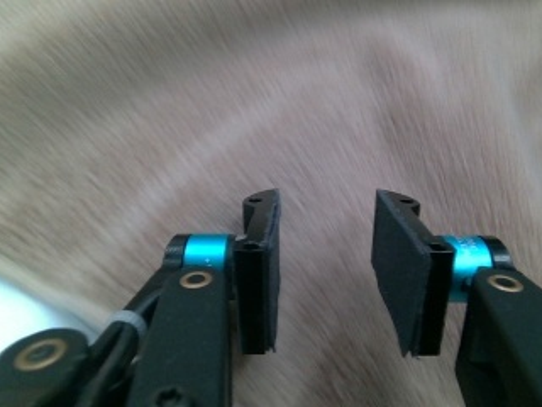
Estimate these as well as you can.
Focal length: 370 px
how far away is the point at x=114, y=129 from the camera in this shot
Give it in m.
=> 0.145 metres
Which is the more faraway one, the point at x=231, y=26 or the point at x=138, y=141?
=> the point at x=231, y=26
Compared to the point at x=24, y=224, how much farther from the lens is the point at x=99, y=78? Give it in m.
=> 0.025 metres
Does the point at x=176, y=116 sit beyond the 0.4 metres mark from the camera? Return a boolean.
=> false
